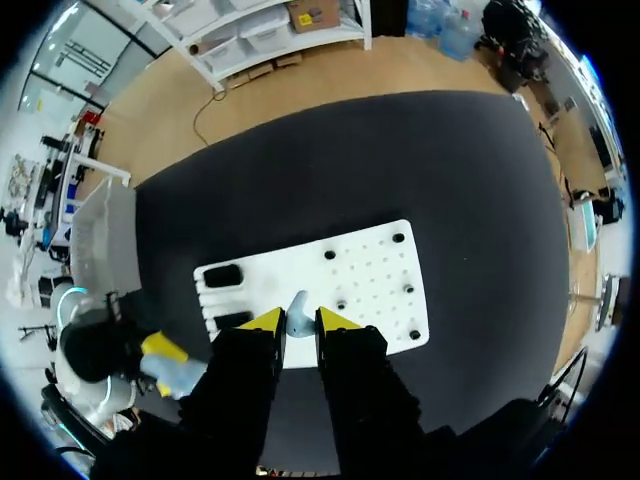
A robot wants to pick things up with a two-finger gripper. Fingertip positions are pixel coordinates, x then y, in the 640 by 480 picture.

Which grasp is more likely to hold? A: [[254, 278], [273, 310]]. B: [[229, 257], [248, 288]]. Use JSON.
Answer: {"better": "B", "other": "finger_hits_object"}

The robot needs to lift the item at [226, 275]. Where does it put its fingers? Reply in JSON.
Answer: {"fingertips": [[226, 257], [233, 293]]}

